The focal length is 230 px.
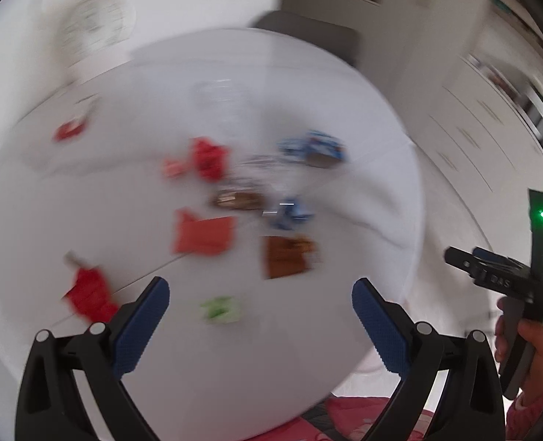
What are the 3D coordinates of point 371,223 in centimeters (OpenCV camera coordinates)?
(15.1, 0.5, 32.1)

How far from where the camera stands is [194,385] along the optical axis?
19.8cm

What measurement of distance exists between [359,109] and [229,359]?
0.54 metres

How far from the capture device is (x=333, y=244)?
0.978 ft

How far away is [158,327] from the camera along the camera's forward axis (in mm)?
222

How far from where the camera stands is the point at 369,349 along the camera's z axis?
0.24 m

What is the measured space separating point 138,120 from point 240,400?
0.49 m

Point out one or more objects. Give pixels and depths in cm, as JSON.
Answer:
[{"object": "blue wrapper", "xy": [290, 212], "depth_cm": 27.7}, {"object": "small green wad", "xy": [221, 311], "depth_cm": 21.9}, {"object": "white oval table", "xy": [356, 146], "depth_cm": 39.3}, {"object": "blue-white carton", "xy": [314, 151], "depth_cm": 32.2}, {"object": "orange paper", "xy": [204, 234], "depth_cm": 25.7}, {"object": "brown wrapper", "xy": [288, 256], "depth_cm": 26.8}]

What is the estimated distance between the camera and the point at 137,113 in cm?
37.2

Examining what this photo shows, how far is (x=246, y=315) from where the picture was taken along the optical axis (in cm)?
24.5

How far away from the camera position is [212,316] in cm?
21.4

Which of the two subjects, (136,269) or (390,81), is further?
(390,81)

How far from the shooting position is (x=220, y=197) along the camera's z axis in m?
0.29

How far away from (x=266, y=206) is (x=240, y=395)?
0.23 m

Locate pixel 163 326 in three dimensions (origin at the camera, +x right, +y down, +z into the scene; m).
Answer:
(-0.126, 0.125, 0.223)

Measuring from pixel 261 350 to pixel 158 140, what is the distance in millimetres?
361

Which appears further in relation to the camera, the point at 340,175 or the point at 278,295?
the point at 340,175

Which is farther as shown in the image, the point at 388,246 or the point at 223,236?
the point at 388,246
